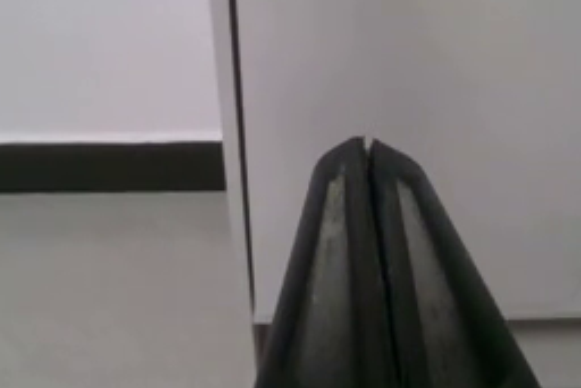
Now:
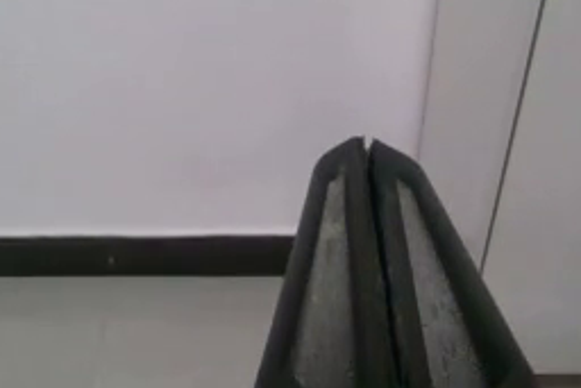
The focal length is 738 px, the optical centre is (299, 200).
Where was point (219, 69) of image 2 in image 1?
out of view
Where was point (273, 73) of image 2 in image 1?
out of view
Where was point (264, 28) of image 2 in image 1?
out of view
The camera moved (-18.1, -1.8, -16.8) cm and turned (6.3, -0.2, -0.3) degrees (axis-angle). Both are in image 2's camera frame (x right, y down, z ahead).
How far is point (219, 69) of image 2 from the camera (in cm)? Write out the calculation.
Match in image 1: out of view, so can't triangulate
Estimated depth ≈ 73.3 cm
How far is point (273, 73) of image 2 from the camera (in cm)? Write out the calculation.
Match in image 1: out of view, so can't triangulate
Estimated depth ≈ 73.9 cm
